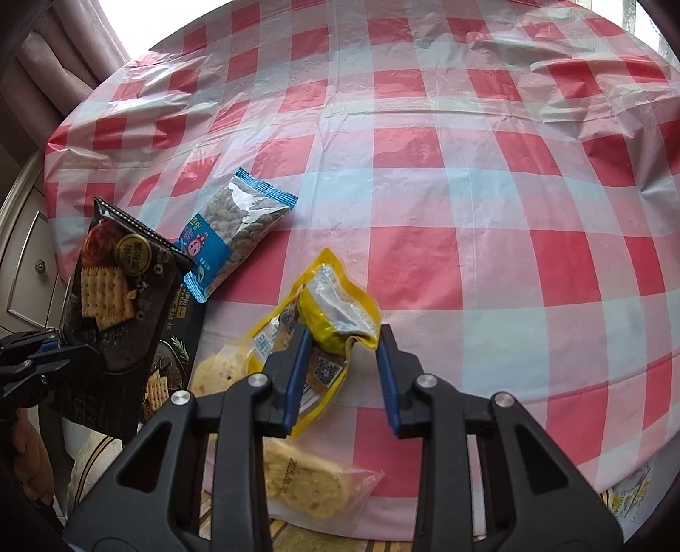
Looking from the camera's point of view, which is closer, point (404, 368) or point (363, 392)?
point (404, 368)

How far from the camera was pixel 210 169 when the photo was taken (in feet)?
0.793

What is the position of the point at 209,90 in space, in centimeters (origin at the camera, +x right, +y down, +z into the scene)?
(-21.3, -27.7, 30.6)

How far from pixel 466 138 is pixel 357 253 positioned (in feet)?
0.471

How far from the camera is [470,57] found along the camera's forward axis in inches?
8.50

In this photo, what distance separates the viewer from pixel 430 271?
150mm

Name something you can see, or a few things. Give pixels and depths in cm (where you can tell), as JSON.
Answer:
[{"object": "counter", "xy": [467, 178], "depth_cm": 17.3}, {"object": "yellow pouch", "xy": [335, 314], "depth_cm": 11.8}, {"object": "clear-wrapped cake", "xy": [306, 480]}]

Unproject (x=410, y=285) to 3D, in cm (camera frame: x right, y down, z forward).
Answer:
(3.9, 1.2, 14.9)

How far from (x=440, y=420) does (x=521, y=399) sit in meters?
0.091

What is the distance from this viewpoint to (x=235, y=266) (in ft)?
0.555

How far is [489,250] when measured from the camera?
14.7 cm

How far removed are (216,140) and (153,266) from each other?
240mm

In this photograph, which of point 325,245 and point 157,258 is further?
point 325,245

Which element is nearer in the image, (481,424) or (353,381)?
(481,424)

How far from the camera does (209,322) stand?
0.543ft

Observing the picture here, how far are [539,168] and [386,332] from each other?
0.624ft

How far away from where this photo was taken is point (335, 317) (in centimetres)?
11.8

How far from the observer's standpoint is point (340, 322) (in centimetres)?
11.6
